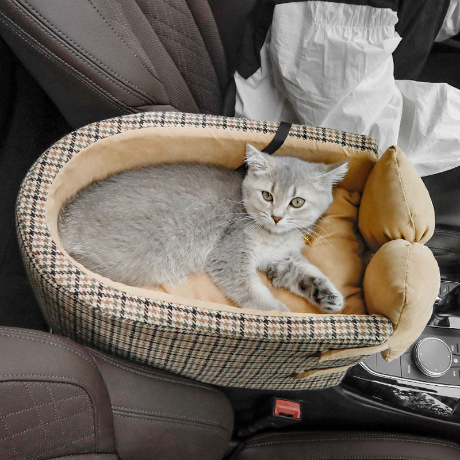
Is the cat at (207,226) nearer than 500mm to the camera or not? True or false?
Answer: false
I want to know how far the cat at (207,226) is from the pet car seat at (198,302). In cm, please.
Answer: 12.2cm
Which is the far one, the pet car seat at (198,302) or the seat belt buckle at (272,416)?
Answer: the seat belt buckle
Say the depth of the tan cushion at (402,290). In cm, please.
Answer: 55.6cm
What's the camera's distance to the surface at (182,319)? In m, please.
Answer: 0.531m
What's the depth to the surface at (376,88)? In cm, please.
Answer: 66.3cm
